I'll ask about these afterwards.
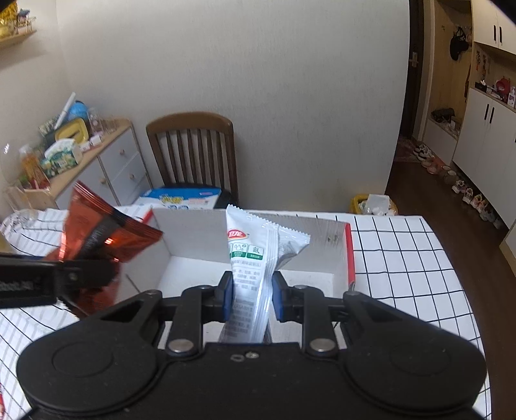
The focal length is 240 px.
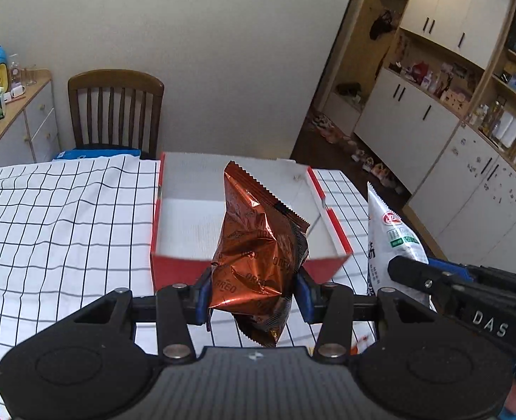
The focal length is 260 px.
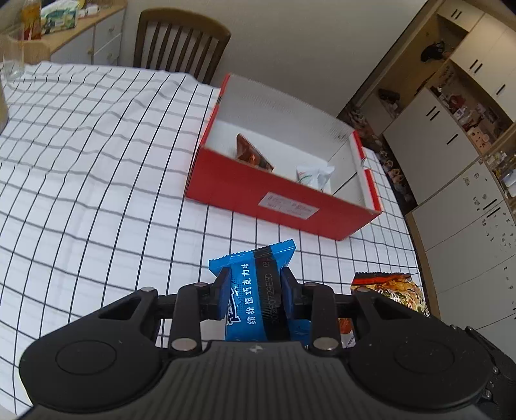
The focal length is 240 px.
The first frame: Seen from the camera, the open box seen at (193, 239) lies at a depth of 0.351m.
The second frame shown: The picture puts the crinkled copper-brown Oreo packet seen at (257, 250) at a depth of 0.127m.
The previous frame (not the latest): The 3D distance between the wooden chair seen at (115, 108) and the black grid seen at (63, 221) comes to 0.800m.
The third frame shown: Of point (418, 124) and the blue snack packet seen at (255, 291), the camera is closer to the blue snack packet seen at (255, 291).
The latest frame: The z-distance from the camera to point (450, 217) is 1.487m.
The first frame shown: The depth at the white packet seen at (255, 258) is 0.137m.
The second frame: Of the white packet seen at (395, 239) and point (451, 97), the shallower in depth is the white packet seen at (395, 239).
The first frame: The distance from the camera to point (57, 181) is 0.627m.
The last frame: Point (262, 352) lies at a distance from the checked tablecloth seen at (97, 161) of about 0.358m.
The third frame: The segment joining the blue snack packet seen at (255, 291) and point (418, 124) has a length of 2.525m.
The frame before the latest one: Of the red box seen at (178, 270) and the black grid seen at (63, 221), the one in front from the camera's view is the red box.
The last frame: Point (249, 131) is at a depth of 0.462m.
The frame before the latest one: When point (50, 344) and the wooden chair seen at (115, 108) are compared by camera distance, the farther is the wooden chair seen at (115, 108).
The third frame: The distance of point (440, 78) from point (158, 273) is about 2.810m.
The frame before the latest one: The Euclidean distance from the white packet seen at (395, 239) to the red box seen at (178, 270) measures 0.241m.
